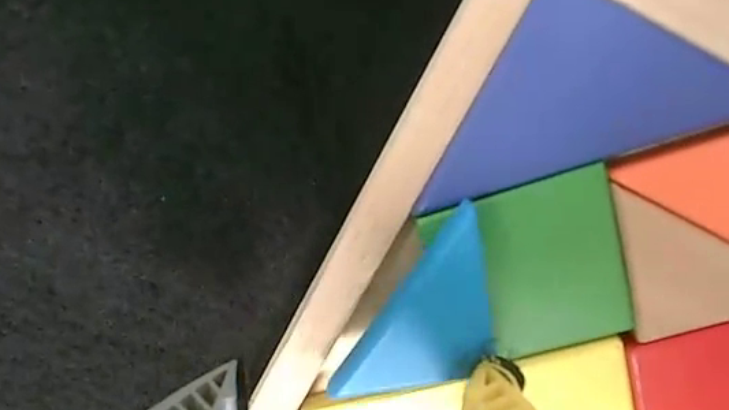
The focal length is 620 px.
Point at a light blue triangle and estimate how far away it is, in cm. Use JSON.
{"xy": [421, 315], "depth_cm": 12.1}
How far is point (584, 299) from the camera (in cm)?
12.0
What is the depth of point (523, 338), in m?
0.124
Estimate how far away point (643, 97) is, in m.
0.106
